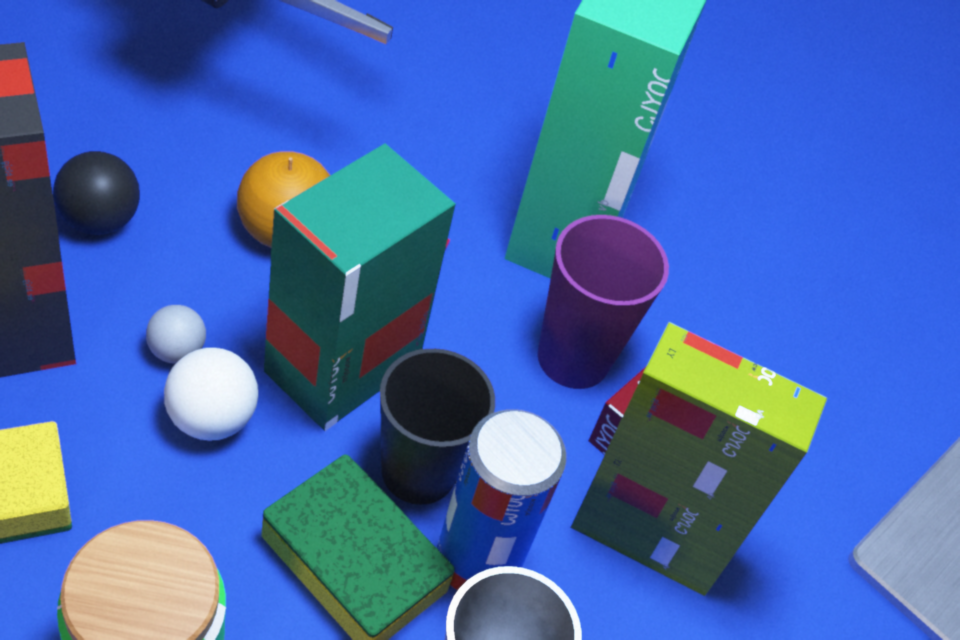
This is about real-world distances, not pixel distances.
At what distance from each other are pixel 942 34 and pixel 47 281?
0.842 metres

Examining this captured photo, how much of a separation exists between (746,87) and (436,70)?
0.876 ft

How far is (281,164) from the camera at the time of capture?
0.873m

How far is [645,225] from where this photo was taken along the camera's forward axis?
98.3 cm

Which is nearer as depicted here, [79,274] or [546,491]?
[546,491]

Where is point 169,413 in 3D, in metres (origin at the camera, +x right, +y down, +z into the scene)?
(-0.188, 0.057, 0.785)

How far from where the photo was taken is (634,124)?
31.54 inches

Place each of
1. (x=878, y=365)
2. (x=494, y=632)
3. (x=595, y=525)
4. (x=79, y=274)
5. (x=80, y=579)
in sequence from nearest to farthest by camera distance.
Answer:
(x=80, y=579) → (x=494, y=632) → (x=595, y=525) → (x=79, y=274) → (x=878, y=365)

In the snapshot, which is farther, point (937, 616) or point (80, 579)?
point (937, 616)

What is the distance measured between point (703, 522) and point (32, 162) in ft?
1.379

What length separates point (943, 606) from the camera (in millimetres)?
813

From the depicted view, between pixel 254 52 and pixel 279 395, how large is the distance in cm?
32.4

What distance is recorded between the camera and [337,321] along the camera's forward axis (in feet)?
2.411

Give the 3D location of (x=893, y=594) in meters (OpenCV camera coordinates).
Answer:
(0.260, 0.173, 0.814)

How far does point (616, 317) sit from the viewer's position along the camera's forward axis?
801mm

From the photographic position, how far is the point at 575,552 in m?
0.806

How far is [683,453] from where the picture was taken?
2.331ft

